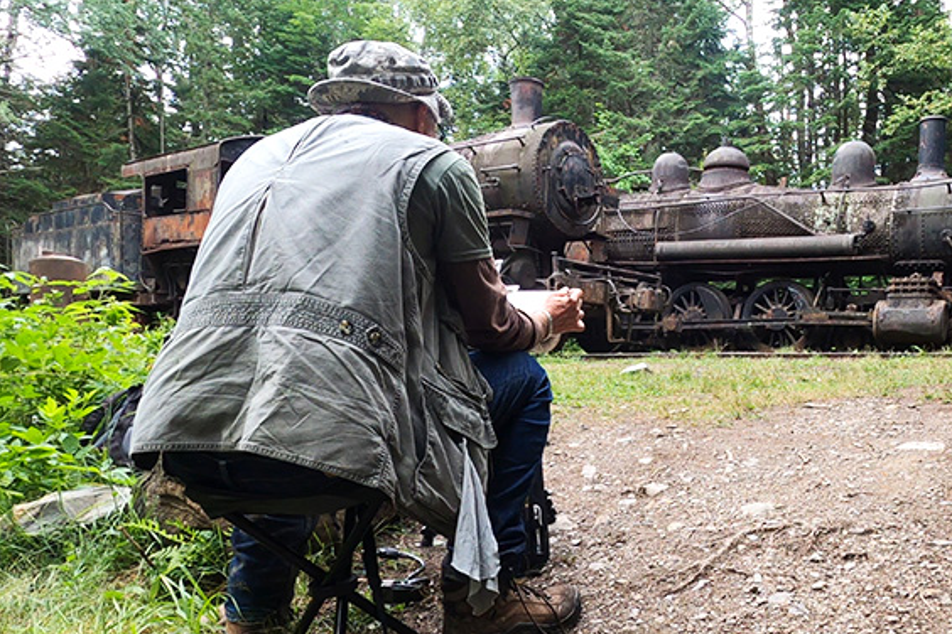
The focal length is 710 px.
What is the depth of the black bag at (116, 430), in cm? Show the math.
Edges: (139, 383), (126, 467)
Actual size ≈ 34.8 cm
Size in pixels = √((139 − 126)² + (467 − 383)²) = 85 px
Depth = focal length × actual size / size in pixels = 710 × 34.8 / 85 = 290.7 cm
